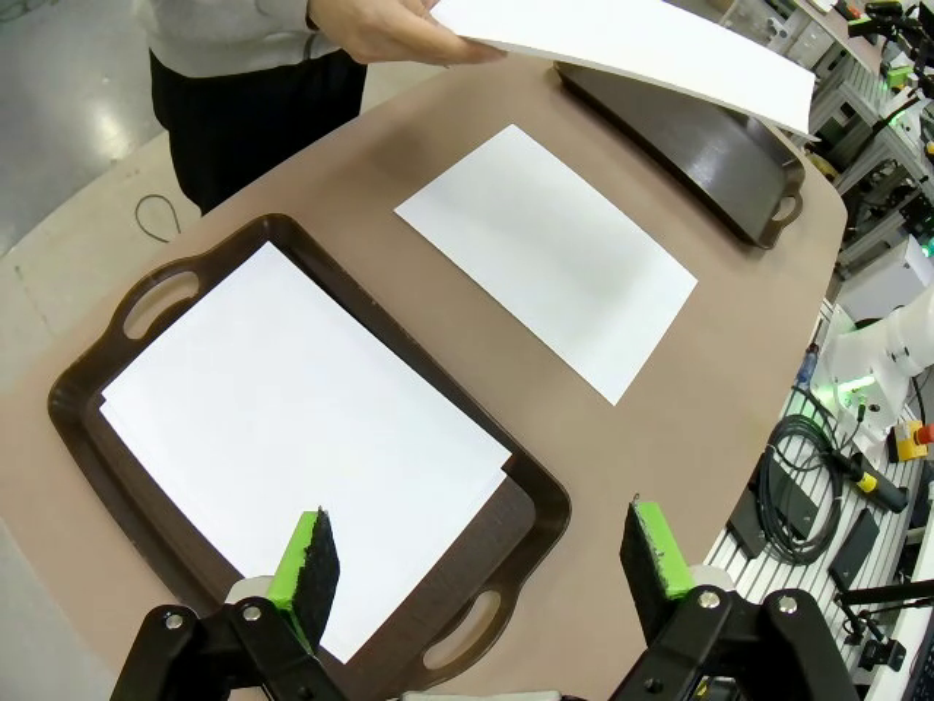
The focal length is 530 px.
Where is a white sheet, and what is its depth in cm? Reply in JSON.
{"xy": [520, 222], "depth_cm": 55.3}
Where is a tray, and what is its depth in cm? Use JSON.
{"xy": [504, 544], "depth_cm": 42.6}
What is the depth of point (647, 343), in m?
0.54
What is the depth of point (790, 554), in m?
0.63
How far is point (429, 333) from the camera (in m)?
0.48
